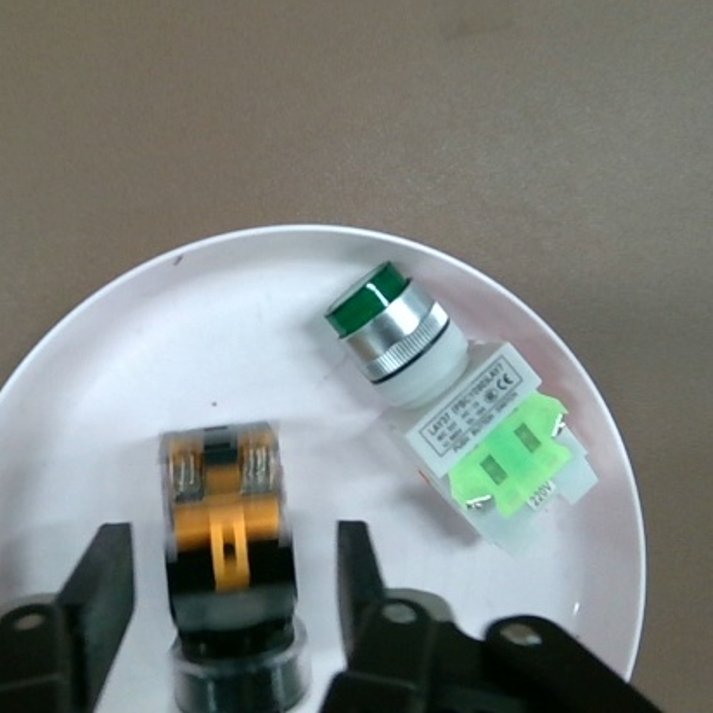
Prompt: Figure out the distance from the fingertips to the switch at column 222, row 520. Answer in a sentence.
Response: The switch at column 222, row 520 sits 2.2 centimetres from the gripper's fingertips.

